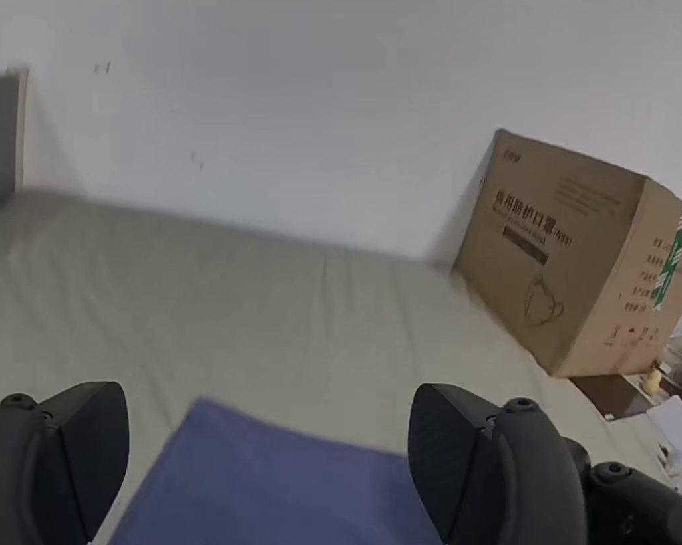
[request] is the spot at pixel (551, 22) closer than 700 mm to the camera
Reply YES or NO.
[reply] NO.
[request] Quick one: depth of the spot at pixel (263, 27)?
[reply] ~872 mm.
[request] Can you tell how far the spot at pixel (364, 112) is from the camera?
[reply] ~1050 mm.
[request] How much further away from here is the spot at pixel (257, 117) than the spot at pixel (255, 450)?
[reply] ~541 mm.
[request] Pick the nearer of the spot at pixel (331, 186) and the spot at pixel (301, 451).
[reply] The spot at pixel (301, 451).
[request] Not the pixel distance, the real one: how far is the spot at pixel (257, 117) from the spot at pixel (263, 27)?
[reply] ~261 mm.
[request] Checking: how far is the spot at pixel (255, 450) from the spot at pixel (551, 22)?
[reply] ~1480 mm.
